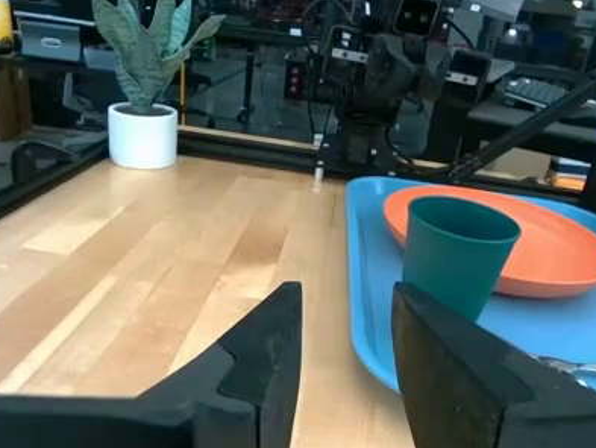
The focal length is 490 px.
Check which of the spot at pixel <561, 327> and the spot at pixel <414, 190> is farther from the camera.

the spot at pixel <414, 190>

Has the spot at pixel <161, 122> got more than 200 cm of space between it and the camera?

nope

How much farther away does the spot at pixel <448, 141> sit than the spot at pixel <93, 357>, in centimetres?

78.7 cm

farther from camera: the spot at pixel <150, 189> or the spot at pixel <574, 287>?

the spot at pixel <150, 189>

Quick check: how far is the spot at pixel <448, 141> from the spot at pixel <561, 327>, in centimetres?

74.5 cm

